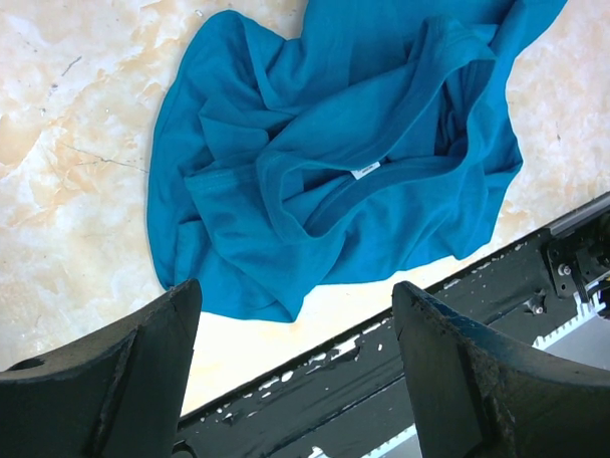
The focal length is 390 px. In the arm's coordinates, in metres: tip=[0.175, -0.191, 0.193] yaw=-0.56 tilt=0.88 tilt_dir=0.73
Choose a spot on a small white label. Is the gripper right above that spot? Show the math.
Small white label: at (373, 166)
Where the gripper would land: (237, 261)
Error right in the image ≈ 0.107 m
Error up in the image ≈ 0.073 m
Image right, in the arm's axes = (cos(yaw), sin(yaw)) = (cos(-0.56), sin(-0.56)) = (0.847, -0.531)
Image up, in the arm's axes = (-sin(yaw), cos(yaw)) = (0.531, 0.847)
Move = error right × image right + error up × image up = 0.107 × (0.847, -0.531) + 0.073 × (0.531, 0.847) = (0.129, 0.005) m
Goal = tip + move = (0.175, -0.191) + (0.129, 0.005) = (0.304, -0.186) m
Length of the move = √(0.129² + 0.005²) = 0.129 m
Lined up (within 0.02 m)? 0.129 ≥ 0.02, so no
